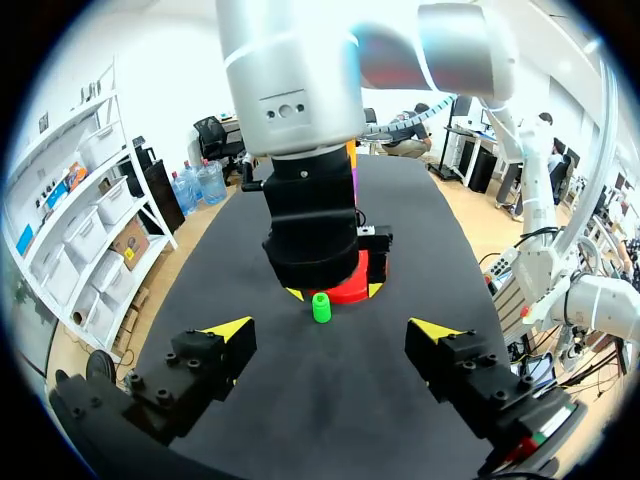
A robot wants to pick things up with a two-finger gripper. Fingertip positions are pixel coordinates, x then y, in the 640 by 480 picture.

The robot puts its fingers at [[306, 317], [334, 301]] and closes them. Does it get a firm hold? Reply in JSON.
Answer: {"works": true}

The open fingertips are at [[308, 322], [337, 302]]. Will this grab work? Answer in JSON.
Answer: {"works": true}

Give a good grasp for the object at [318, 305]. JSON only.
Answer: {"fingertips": [[306, 311], [336, 308]]}

